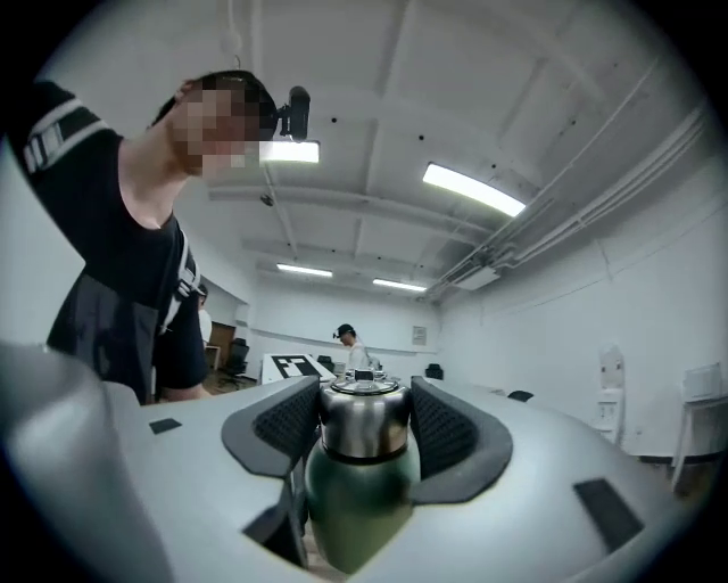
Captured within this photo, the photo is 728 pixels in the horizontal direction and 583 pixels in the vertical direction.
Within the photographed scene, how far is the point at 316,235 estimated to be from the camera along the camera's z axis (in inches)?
134.38

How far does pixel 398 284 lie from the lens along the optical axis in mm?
3794

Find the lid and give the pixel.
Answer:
(362, 425)

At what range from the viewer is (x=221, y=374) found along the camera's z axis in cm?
360.1

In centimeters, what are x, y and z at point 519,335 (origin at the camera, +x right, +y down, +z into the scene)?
(253.5, 69.7, 225.9)

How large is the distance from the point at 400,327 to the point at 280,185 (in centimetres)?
443.1

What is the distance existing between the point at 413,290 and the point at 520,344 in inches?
114.36

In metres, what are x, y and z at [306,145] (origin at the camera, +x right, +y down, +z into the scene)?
(-0.502, -1.249, 1.146)

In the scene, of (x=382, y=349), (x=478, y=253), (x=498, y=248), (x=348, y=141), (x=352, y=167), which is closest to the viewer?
(x=348, y=141)

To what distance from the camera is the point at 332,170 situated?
2.125 meters

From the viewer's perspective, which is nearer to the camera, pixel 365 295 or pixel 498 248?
pixel 498 248

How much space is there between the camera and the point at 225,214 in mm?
3016

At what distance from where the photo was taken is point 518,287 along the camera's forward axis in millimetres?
2434

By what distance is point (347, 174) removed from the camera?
2177mm

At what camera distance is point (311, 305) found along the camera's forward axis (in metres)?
4.839

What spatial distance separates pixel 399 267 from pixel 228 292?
4343 mm

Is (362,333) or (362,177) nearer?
(362,177)

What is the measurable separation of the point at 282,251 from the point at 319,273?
1279 millimetres
